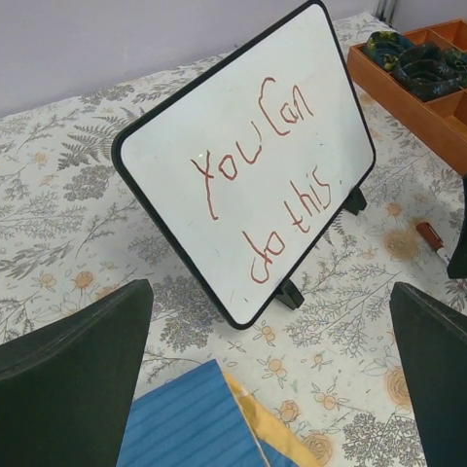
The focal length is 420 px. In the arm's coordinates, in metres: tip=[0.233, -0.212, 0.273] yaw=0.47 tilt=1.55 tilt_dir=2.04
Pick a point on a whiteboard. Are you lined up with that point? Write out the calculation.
Whiteboard: pixel (244, 160)
Going straight down, the gripper lands at: (256, 444)
Error right in the image ≈ -0.022 m
Error up in the image ≈ 0.214 m
Image right, in the arm's axes = (cos(yaw), sin(yaw)) = (cos(0.47), sin(0.47)) = (0.892, 0.453)
Image up, in the arm's axes = (-sin(yaw), cos(yaw)) = (-0.453, 0.892)
Move = error right × image right + error up × image up = -0.022 × (0.892, 0.453) + 0.214 × (-0.453, 0.892) = (-0.117, 0.181) m
Target = tip + move = (0.233, -0.212) + (-0.117, 0.181) = (0.116, -0.031) m
Length of the move = √((-0.117)² + 0.181²) = 0.216 m
Lined up (within 0.02 m)? 0.216 ≥ 0.02, so no
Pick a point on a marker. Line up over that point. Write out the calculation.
Marker: pixel (427, 233)
Going straight down, the gripper lands at: (256, 444)
Error right in the image ≈ 0.198 m
Error up in the image ≈ 0.244 m
Image right, in the arm's axes = (cos(yaw), sin(yaw)) = (cos(0.47), sin(0.47)) = (0.892, 0.453)
Image up, in the arm's axes = (-sin(yaw), cos(yaw)) = (-0.453, 0.892)
Move = error right × image right + error up × image up = 0.198 × (0.892, 0.453) + 0.244 × (-0.453, 0.892) = (0.066, 0.307) m
Target = tip + move = (0.233, -0.212) + (0.066, 0.307) = (0.299, 0.095) m
Length of the move = √(0.066² + 0.307²) = 0.314 m
Lined up to begin with (within 0.02 m)? 0.314 ≥ 0.02, so no
